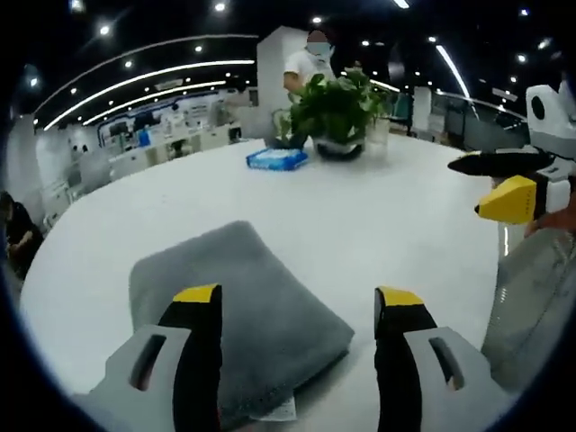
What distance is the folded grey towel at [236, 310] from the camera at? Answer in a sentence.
Its depth is about 12.5 cm.
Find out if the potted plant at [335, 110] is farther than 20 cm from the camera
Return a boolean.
true
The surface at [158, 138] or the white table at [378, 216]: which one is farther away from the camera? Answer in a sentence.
The surface at [158, 138] is deeper.
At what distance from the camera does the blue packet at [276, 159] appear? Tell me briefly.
52.4 cm from the camera.
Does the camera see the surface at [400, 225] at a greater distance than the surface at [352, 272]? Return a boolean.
true
